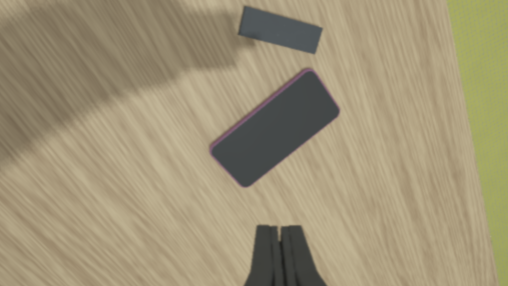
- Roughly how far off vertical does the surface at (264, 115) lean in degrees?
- 90°
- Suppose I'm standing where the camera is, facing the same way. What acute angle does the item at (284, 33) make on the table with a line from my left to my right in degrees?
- 14°
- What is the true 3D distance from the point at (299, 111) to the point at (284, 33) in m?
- 0.085 metres
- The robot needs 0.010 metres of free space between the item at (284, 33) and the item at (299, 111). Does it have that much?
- Yes
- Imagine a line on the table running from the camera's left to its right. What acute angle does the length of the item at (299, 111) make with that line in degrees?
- 37°
